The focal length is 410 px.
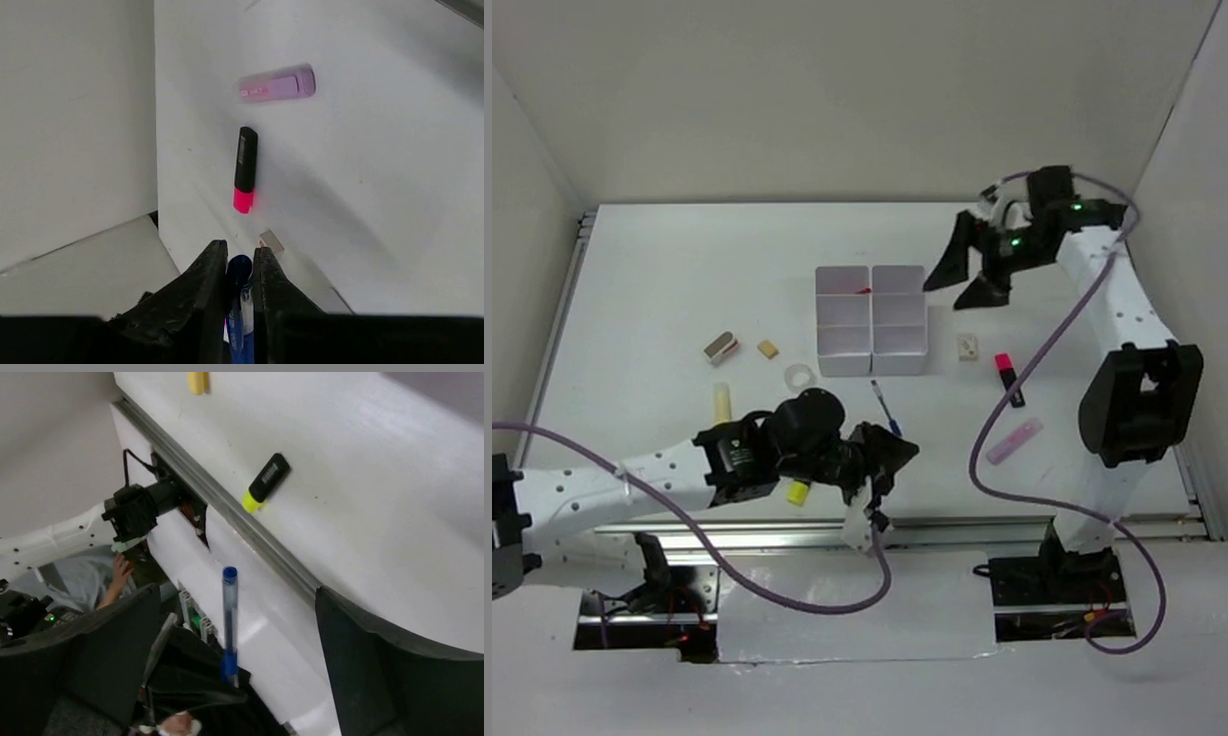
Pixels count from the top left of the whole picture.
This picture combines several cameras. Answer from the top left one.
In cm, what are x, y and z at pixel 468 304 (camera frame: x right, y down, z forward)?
(15.3, 8.3, 26.0)

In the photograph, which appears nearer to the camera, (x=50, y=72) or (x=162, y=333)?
(x=162, y=333)

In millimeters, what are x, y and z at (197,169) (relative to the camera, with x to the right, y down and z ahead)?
(-64, -18, 599)

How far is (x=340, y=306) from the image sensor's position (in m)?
0.381

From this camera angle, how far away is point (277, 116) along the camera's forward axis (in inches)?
15.37

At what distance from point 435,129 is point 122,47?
0.542m

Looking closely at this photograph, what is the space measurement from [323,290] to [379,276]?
0.085 m

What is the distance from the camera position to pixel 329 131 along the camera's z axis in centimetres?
33.3

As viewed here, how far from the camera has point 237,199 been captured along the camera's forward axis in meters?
0.479

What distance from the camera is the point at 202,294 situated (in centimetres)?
9.4

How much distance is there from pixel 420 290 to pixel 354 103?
14.9cm

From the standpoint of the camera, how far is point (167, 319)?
0.256ft

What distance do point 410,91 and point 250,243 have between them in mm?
314

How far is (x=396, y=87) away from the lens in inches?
10.45

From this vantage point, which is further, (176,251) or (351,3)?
(176,251)

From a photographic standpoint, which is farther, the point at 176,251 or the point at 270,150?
the point at 176,251

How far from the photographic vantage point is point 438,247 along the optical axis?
270 millimetres

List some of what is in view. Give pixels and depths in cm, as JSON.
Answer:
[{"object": "pen", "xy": [239, 313], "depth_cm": 14.0}]
